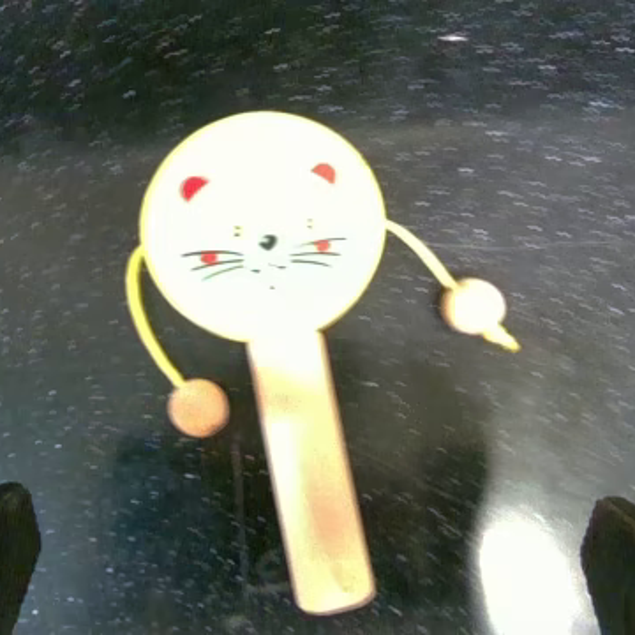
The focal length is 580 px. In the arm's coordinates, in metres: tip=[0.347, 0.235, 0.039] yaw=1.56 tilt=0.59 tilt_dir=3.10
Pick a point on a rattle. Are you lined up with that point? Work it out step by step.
Rattle: at (265, 223)
Spot straight below the gripper: (312, 499)
Offset right in the picture ≈ -0.011 m
Offset up in the picture ≈ 0.049 m
Picture right, in the arm's axes = (cos(yaw), sin(yaw)) = (cos(1.56), sin(1.56)) = (0.011, 1.000)
Picture up, in the arm's axes = (-sin(yaw), cos(yaw)) = (-1.000, 0.011)
Move = offset right × picture right + offset up × picture up = -0.011 × (0.011, 1.000) + 0.049 × (-1.000, 0.011) = (-0.049, -0.010) m
Target = tip + move = (0.347, 0.235) + (-0.049, -0.010) = (0.298, 0.225) m
Length of the move = √((-0.049)² + (-0.010)²) = 0.050 m
Lined up (within 0.02 m)? 0.050 ≥ 0.02, so no
